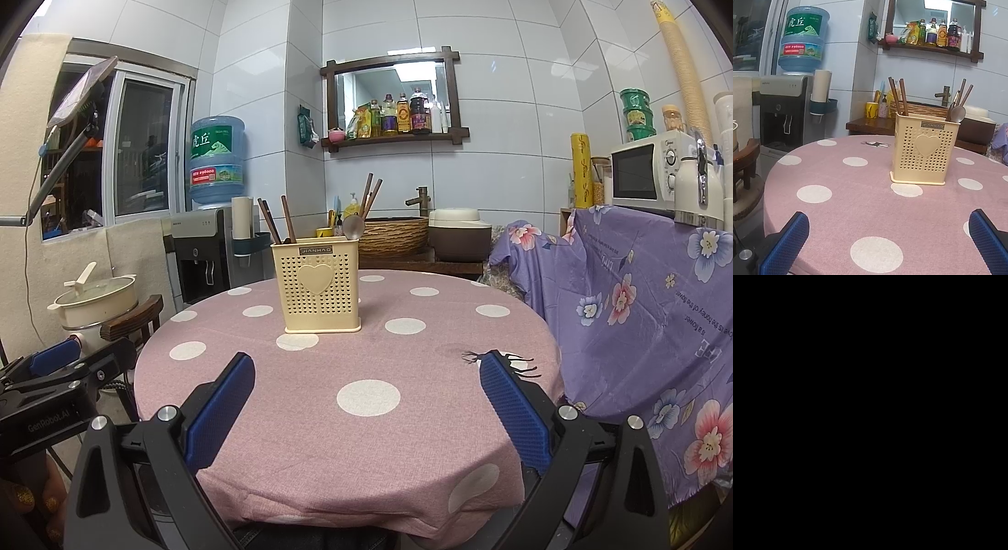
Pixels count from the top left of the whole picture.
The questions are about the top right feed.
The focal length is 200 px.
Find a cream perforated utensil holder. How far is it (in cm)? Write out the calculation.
Position in the image: (924, 149)
Edges: (894, 147), (951, 153)
Apparent size = sqrt((951 - 894)^2 + (153 - 147)^2) = 57 px
Real size ≈ 13.2 cm
Distance from the camera = focal length * real size / apparent size = 200 * 13.2 / 57 = 46.3 cm
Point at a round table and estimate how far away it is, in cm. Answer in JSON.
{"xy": [875, 213], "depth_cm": 33.3}
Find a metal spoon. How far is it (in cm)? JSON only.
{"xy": [958, 114], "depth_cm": 42.5}
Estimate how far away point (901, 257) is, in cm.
24.0
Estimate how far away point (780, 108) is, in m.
0.923
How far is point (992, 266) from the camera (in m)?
0.073
